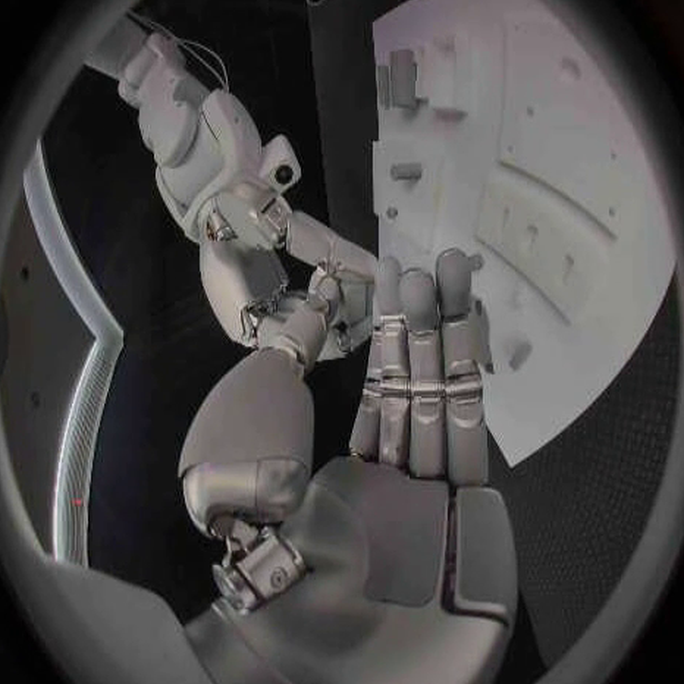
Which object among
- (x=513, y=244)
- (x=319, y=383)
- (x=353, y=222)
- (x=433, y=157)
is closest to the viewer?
(x=513, y=244)

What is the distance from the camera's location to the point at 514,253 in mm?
123

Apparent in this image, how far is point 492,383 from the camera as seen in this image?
193mm

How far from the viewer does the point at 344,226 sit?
0.494 metres

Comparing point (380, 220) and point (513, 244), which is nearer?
point (513, 244)

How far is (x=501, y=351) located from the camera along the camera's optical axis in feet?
0.568

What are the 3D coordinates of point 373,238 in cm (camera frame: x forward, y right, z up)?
(37.0, 6.2, 16.3)

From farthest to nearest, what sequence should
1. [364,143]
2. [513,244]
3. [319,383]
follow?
[319,383], [364,143], [513,244]

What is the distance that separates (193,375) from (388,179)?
1.020 metres

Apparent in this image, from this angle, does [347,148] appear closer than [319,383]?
Yes

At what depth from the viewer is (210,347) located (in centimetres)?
89.9

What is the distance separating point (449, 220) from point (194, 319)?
132.9 centimetres

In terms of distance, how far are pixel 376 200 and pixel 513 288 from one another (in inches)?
9.08

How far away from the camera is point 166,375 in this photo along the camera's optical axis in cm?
81.1

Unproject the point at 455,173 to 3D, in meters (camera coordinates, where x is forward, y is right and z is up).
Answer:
(0.154, 0.113, 0.135)

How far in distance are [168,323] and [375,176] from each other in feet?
4.732

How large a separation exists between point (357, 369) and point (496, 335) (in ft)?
2.061

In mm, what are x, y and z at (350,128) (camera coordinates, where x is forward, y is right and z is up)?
(293, 15, 320)

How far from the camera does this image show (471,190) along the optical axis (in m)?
0.144

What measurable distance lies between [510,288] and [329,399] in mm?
659

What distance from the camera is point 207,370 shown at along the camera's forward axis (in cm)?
81.8

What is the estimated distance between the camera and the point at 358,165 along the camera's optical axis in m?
0.320
